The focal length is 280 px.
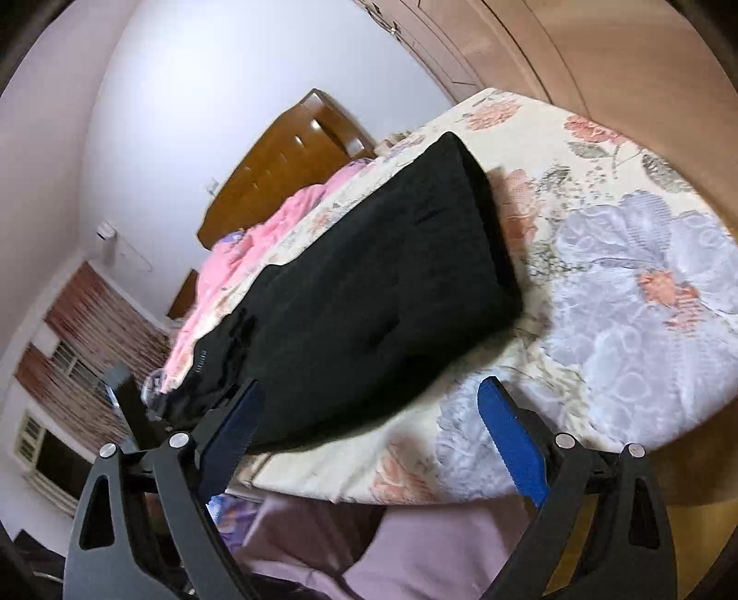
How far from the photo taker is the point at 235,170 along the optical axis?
6.146 ft

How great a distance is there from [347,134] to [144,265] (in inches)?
126.25

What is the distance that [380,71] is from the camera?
4.342ft

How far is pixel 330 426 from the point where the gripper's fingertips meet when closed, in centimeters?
5.4

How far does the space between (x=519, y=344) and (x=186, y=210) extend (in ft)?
9.81

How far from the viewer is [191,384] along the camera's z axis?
0.32 metres

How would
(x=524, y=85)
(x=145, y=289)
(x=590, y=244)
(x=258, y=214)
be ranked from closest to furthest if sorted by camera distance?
1. (x=590, y=244)
2. (x=524, y=85)
3. (x=258, y=214)
4. (x=145, y=289)

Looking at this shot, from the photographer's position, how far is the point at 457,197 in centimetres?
15.9

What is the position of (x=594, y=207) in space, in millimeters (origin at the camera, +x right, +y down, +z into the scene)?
(129, -56, 119)

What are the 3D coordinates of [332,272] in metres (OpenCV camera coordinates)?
(-0.033, -0.029, 0.242)

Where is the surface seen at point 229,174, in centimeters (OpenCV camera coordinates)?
(-116.0, -108.0, 195.6)

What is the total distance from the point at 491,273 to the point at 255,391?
0.11 metres

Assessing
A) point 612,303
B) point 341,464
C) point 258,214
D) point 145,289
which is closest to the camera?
point 612,303

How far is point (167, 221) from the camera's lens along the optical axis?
7.732 feet

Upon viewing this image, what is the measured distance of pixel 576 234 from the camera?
122mm

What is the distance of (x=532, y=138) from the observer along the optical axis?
19.8 centimetres

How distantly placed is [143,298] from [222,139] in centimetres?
321.1

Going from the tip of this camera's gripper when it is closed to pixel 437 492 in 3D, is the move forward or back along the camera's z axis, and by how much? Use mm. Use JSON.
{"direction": "back", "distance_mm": 27}

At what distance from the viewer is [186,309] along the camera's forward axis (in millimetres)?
3319

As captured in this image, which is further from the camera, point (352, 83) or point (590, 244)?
point (352, 83)

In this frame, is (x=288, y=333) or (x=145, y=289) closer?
(x=288, y=333)

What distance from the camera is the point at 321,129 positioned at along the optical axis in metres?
1.55

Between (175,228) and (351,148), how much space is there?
2098 mm

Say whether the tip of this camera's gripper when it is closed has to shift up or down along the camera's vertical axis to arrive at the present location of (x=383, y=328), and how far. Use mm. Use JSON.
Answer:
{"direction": "up", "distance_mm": 23}

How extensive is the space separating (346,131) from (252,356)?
1.73 meters

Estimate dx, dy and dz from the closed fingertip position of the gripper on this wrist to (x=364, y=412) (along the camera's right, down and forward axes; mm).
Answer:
(-5, 23, 22)

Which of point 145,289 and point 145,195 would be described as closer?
point 145,195
